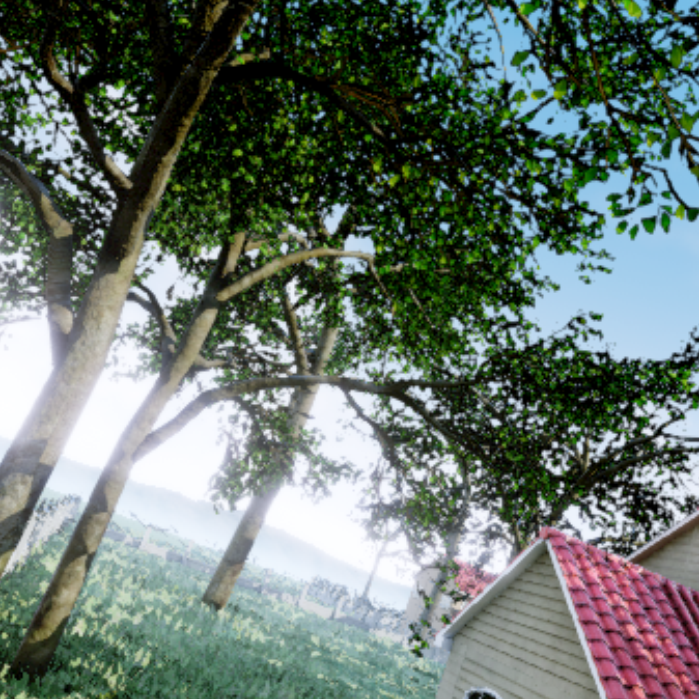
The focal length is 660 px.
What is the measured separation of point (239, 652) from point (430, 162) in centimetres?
1958

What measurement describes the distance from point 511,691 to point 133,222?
1256 centimetres

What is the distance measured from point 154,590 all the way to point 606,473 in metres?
23.3

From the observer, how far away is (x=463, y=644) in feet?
54.7

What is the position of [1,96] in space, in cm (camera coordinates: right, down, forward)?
(-633, -450, 1242)

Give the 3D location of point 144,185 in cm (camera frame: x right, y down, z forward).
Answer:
(-252, -195, 829)

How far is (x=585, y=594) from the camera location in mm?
13697

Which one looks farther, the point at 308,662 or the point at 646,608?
the point at 308,662

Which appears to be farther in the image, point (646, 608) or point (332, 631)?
point (332, 631)

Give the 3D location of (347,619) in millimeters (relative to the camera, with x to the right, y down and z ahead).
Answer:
(-242, 22064, 51862)

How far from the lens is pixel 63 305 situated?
8469 millimetres

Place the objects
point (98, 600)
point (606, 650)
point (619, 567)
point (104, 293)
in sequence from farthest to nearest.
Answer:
1. point (98, 600)
2. point (619, 567)
3. point (606, 650)
4. point (104, 293)

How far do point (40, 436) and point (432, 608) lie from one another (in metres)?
61.5

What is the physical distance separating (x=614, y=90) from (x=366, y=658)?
30.7m

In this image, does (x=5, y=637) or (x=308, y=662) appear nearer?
(x=5, y=637)

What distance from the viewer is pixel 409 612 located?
2876 inches

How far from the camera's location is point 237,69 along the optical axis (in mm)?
7938

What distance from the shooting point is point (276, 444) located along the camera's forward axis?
15370 millimetres

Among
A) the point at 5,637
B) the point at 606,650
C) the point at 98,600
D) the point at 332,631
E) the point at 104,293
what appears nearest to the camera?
the point at 104,293

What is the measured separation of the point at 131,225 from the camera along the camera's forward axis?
852 cm

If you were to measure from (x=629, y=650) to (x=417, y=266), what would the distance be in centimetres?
902

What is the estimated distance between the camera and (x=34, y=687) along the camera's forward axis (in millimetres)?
11009

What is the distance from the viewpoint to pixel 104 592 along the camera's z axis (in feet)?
76.4
